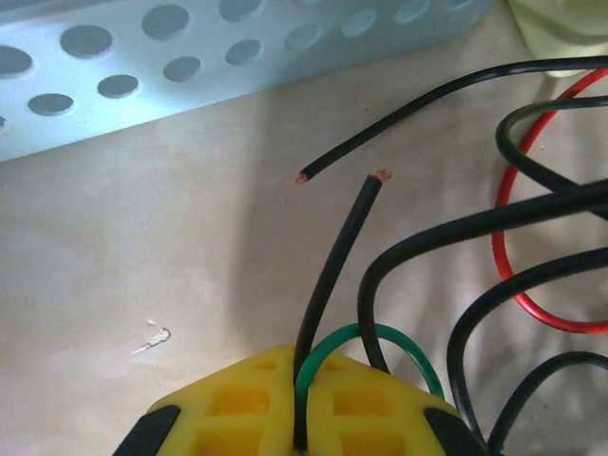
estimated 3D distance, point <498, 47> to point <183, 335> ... 13.3 centimeters
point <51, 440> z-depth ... 8.8 centimeters
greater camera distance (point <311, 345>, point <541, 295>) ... point <541, 295>
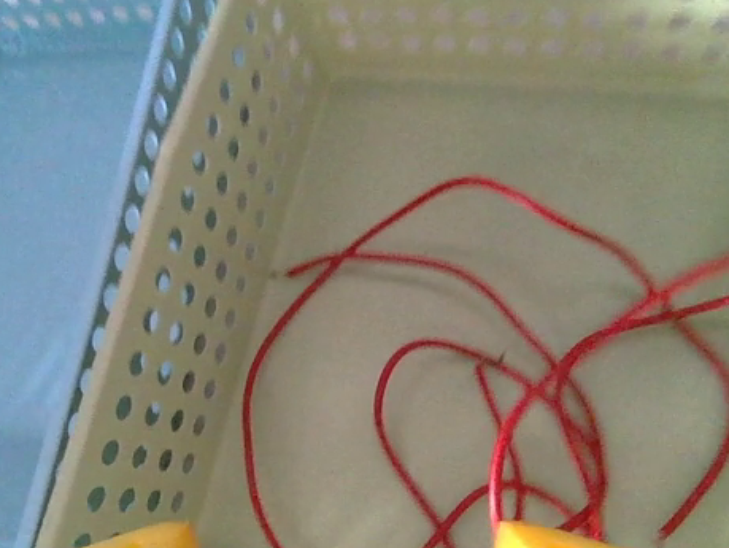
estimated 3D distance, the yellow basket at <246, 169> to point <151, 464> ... 11.8 centimeters
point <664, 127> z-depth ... 25.7 centimeters
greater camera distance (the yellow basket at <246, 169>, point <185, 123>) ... the yellow basket at <246, 169>
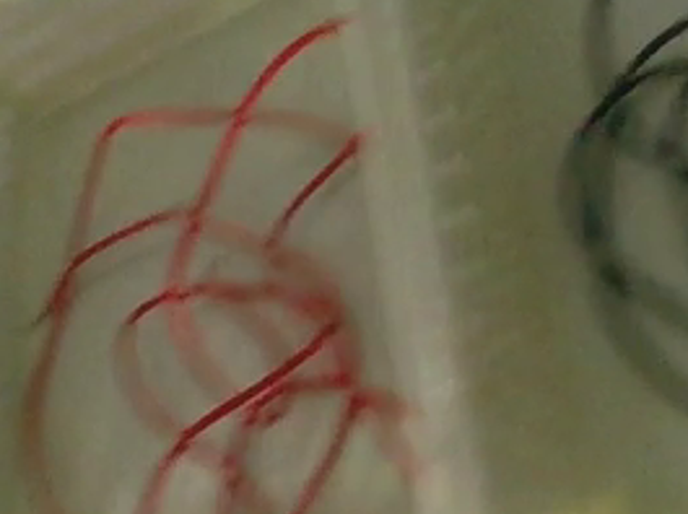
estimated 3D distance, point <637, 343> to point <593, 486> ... 4.3 centimeters
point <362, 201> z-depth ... 35.5 centimeters
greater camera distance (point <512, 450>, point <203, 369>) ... point <203, 369>
